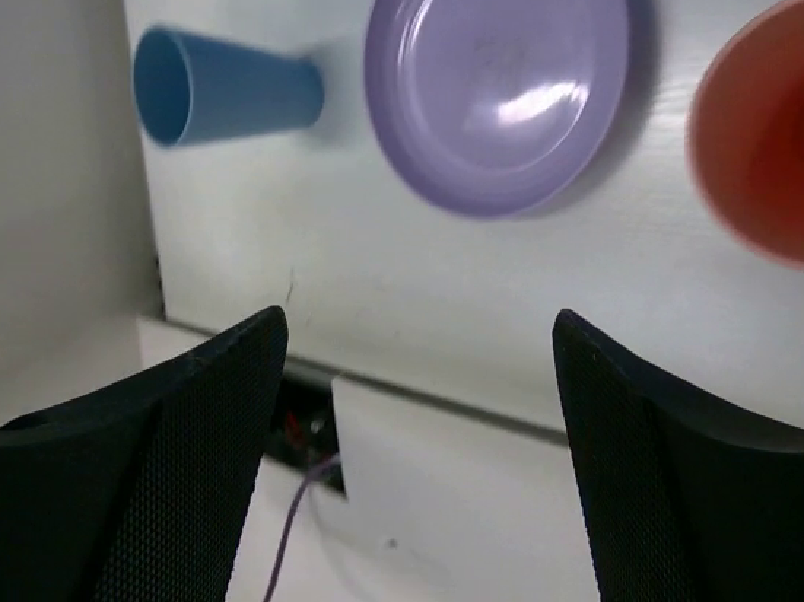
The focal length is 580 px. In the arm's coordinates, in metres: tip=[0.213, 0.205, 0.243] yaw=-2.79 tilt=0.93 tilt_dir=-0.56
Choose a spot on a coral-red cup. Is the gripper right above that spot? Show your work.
Coral-red cup: at (793, 114)
Where the gripper would land: (688, 225)
Error right in the picture ≈ 0.047 m
Error up in the picture ≈ 0.059 m
Picture right, in the arm's axes = (cos(yaw), sin(yaw)) = (cos(-2.79), sin(-2.79)) = (-0.939, -0.344)
Picture up, in the arm's axes = (-sin(yaw), cos(yaw)) = (0.344, -0.939)
Move = error right × picture right + error up × picture up = 0.047 × (-0.939, -0.344) + 0.059 × (0.344, -0.939) = (-0.024, -0.072) m
New position = tip + move = (0.213, 0.205) + (-0.024, -0.072) = (0.189, 0.133) m
Distance to move = √((-0.024)² + (-0.072)²) = 0.076 m
Lined up (within 0.02 m)? 0.076 ≥ 0.02, so no
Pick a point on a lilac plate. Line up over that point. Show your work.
Lilac plate: at (496, 40)
Where the gripper would land: (688, 225)
Error right in the picture ≈ -0.126 m
Error up in the picture ≈ 0.111 m
Picture right, in the arm's axes = (cos(yaw), sin(yaw)) = (cos(-2.79), sin(-2.79)) = (-0.939, -0.344)
Picture up, in the arm's axes = (-sin(yaw), cos(yaw)) = (0.344, -0.939)
Move = error right × picture right + error up × picture up = -0.126 × (-0.939, -0.344) + 0.111 × (0.344, -0.939) = (0.156, -0.061) m
New position = tip + move = (0.213, 0.205) + (0.156, -0.061) = (0.369, 0.144) m
Distance to move = √(0.156² + (-0.061)²) = 0.168 m
Already lined up (within 0.02 m)? 0.168 ≥ 0.02, so no
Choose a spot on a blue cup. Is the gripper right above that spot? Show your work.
Blue cup: at (202, 91)
Where the gripper would land: (688, 225)
Error right in the picture ≈ -0.286 m
Error up in the picture ≈ 0.079 m
Picture right, in the arm's axes = (cos(yaw), sin(yaw)) = (cos(-2.79), sin(-2.79)) = (-0.939, -0.344)
Picture up, in the arm's axes = (-sin(yaw), cos(yaw)) = (0.344, -0.939)
Move = error right × picture right + error up × picture up = -0.286 × (-0.939, -0.344) + 0.079 × (0.344, -0.939) = (0.296, 0.024) m
New position = tip + move = (0.213, 0.205) + (0.296, 0.024) = (0.509, 0.229) m
Distance to move = √(0.296² + 0.024²) = 0.297 m
Lined up (within 0.02 m)? 0.297 ≥ 0.02, so no
